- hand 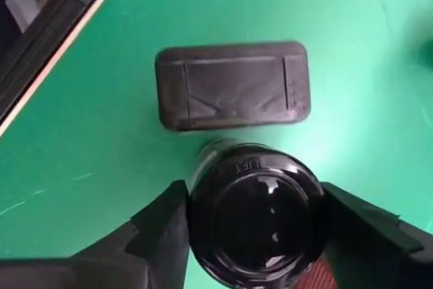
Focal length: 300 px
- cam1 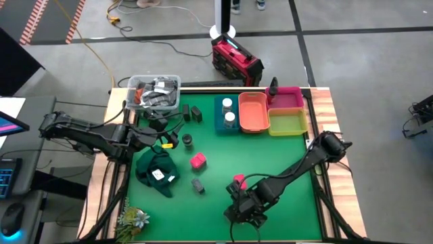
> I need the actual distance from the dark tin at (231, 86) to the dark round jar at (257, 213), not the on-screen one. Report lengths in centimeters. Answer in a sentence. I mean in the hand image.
That's roughly 4.4 cm.
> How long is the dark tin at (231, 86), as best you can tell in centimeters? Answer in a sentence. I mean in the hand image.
It's about 5.4 cm long.
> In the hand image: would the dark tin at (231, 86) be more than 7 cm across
No.
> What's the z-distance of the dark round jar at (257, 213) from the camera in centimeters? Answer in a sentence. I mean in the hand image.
The camera is 9.1 cm from the dark round jar at (257, 213).
